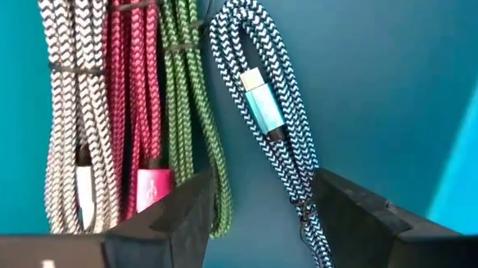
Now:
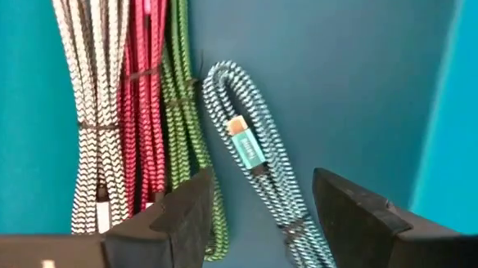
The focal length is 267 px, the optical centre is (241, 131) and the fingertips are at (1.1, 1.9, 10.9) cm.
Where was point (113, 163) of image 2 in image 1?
[97, 118]
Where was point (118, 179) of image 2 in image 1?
[103, 139]
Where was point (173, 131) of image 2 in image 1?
[172, 84]
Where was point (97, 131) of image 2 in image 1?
[76, 76]
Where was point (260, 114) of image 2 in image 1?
[281, 67]
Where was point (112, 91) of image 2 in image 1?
[96, 23]
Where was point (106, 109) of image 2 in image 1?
[88, 47]
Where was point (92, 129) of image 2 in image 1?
[68, 72]
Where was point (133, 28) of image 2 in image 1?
out of view
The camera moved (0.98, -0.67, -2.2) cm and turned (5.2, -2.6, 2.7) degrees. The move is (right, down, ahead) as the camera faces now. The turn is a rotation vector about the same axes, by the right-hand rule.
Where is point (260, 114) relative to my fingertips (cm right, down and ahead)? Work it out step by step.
Same point in image 1: (281, 67)
Lens distortion: small
Without the rotation = (281, 67) rotated by (-5.2, 2.6, -2.7) degrees = (290, 90)
Shift in x = 290 - 260 = 30 px
Pixels from centre = 290 - 241 = 49 px
Depth = (focal length * move right - pixels from centre * move ahead) / shift = (267 * 0.98 - 49 * (-2.2)) / 30 = (261.66 - (-107.8)) / 30 = 369.46 / 30 = 12.3 cm
Right of the camera = (x - centre x) * depth / focal length = (260 - 241) * 12.3 / 267 = 0.9 cm
Down from the camera = (y - centre y) * depth / focal length = (114 - 131) * 12.3 / 267 = -0.8 cm
From the fingertips = (right, down, depth) - fingertips = (0.9, -0.8, 12.3) - (1.1, 1.9, 10.9) = (-0.2, -2.7, 1.4) cm
Between the fingers? no
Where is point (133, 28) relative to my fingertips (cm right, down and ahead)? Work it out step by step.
Same point in image 1: out of view, so can't triangulate
Estimated depth ≈ 12.2 cm
Right of the camera = (x - centre x) * depth / focal length = (133 - 241) * 12.2 / 267 = -4.9 cm
Down from the camera = (y - centre y) * depth / focal length = (28 - 131) * 12.2 / 267 = -4.7 cm
From the fingertips = (right, down, depth) - fingertips = (-4.9, -4.7, 12.2) - (1.1, 1.9, 10.9) = (-6.0, -6.6, 1.3) cm
Between the fingers? no
